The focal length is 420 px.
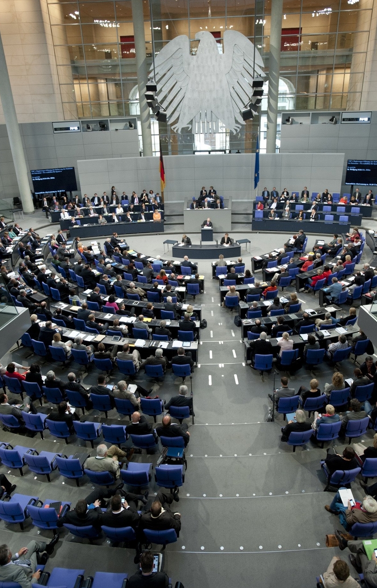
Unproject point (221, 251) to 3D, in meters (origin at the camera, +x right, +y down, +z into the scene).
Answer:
(1.47, -1.87, 18.89)

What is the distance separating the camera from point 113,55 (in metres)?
27.7

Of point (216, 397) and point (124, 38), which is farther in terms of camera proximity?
point (124, 38)

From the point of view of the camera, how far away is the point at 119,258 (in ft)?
58.2

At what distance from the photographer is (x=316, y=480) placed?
713 centimetres

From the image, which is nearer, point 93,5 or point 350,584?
point 350,584

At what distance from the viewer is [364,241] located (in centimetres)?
1822

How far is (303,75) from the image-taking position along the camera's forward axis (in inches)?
1072

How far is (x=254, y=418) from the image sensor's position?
880 cm

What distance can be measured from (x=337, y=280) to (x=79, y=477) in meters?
10.4

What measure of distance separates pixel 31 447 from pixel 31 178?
2229 centimetres

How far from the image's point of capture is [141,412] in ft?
28.8

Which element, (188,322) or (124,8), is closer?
(188,322)

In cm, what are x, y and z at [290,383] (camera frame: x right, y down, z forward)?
(244, 214, 1005)

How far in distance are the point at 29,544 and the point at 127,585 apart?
4.79 feet

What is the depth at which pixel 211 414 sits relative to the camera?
901 cm

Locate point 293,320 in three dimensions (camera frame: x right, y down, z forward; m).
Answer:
(2.84, 0.72, 11.47)

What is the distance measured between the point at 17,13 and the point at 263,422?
28141 millimetres

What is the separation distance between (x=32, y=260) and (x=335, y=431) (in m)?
13.6

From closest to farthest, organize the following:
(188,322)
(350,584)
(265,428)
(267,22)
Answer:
(350,584), (265,428), (188,322), (267,22)

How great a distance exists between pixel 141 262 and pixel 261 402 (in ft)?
30.0

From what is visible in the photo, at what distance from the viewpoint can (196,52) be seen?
66.6ft

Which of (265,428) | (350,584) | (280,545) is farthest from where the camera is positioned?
(265,428)
